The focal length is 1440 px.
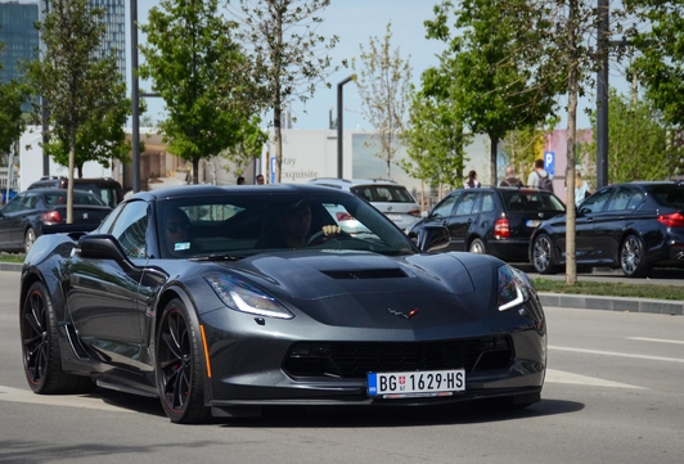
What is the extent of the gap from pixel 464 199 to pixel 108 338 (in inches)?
737

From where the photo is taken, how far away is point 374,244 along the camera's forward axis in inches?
324

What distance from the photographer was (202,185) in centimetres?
869

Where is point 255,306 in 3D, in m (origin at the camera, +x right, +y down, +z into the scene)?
(-0.43, 0.37, 7.07)

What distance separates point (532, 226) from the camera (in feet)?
83.8

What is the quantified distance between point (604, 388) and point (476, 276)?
1.99 metres

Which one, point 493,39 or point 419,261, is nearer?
point 419,261

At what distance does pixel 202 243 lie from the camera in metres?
8.05

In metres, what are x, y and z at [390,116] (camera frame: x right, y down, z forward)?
(2.45, -5.87, 73.09)

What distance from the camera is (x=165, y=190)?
8.57 metres

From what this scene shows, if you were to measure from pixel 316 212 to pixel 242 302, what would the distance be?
1.35 meters

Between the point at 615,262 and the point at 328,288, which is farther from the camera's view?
the point at 615,262

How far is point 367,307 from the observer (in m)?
7.02

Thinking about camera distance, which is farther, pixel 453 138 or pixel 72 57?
pixel 453 138

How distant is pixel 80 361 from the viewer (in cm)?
865

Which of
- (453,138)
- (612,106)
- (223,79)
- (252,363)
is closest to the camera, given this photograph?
(252,363)

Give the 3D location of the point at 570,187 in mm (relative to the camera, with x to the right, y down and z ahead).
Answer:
(3101, -611, 19599)

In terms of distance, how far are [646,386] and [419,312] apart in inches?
108

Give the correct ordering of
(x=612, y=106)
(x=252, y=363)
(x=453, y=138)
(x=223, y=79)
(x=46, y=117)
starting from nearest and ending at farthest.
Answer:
(x=252, y=363), (x=223, y=79), (x=46, y=117), (x=453, y=138), (x=612, y=106)

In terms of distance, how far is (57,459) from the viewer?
6.51 m

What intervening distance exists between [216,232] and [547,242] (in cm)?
1646

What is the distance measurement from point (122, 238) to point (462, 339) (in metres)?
2.51

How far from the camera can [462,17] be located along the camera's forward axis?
3550 cm
